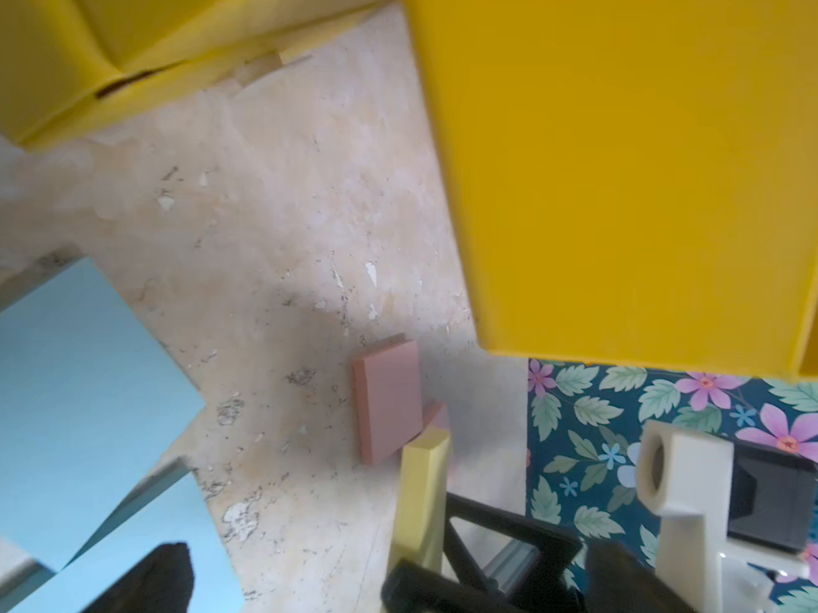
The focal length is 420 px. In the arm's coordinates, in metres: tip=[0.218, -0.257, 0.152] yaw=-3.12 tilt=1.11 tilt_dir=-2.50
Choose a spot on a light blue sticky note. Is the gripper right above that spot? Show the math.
Light blue sticky note: pixel (36, 418)
Where the gripper would land: (111, 481)
Offset right in the image: about -0.025 m
Offset up in the image: about 0.026 m
Image right, in the arm's axes = (cos(yaw), sin(yaw)) = (cos(-3.12), sin(-3.12)) = (-1.000, -0.022)
Image up, in the arm's axes = (-sin(yaw), cos(yaw)) = (0.022, -1.000)
Move = offset right * image right + offset up * image up = -0.025 * (-1.000, -0.022) + 0.026 * (0.022, -1.000) = (0.026, -0.025) m
New position = tip + move = (0.218, -0.257) + (0.026, -0.025) = (0.244, -0.282) m
Distance to move = sqrt(0.026^2 + (-0.025)^2) = 0.036 m
Lined up (within 0.02 m)? 0.036 >= 0.02, so no
